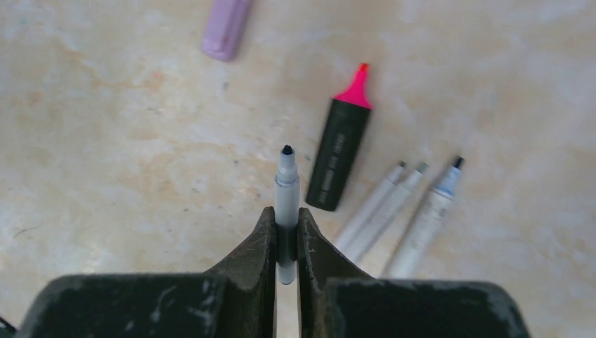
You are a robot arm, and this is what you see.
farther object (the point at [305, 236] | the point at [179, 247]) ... point at [179, 247]
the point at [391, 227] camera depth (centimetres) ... 21.4
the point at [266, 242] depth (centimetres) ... 9.7
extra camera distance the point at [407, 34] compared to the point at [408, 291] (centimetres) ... 16.2
